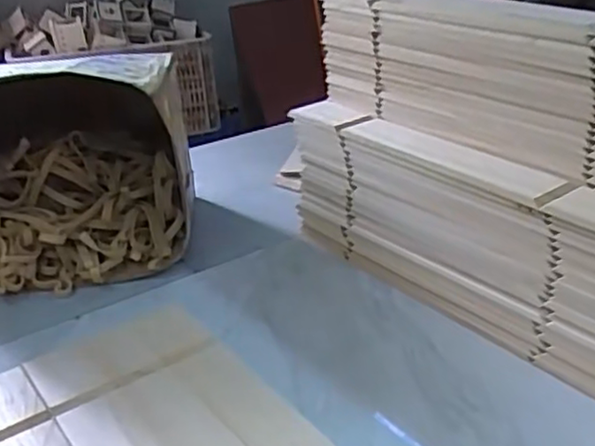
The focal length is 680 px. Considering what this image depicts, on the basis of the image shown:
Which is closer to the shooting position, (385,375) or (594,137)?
(594,137)

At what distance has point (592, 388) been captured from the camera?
60.0 cm

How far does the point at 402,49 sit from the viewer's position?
752 mm

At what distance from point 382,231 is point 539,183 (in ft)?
0.705

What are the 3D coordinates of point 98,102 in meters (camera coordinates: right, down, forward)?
(-0.262, -0.160, 0.933)

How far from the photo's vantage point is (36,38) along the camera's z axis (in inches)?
86.51

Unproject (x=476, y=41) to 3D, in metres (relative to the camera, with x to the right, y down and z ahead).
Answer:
(0.177, -0.180, 0.665)

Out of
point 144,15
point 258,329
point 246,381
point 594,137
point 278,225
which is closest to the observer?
point 594,137

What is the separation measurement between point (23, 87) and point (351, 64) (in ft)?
1.448

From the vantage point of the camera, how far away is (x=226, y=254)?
0.896 metres

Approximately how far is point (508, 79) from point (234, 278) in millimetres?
403

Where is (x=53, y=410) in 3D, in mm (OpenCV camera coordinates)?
(-221, 171, 634)

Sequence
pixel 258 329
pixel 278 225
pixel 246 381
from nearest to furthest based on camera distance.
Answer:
1. pixel 246 381
2. pixel 258 329
3. pixel 278 225

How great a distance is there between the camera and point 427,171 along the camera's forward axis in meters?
0.699

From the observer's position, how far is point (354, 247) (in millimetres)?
837

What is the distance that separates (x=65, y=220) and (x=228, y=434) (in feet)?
1.352

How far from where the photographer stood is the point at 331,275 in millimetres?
831

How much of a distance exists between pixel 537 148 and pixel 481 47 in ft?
0.377

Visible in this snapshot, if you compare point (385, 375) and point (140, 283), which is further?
point (140, 283)

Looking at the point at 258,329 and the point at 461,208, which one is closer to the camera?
the point at 461,208

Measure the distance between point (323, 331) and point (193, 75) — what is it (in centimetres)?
167.4

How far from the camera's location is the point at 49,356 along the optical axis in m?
0.714

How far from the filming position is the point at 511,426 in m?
0.579
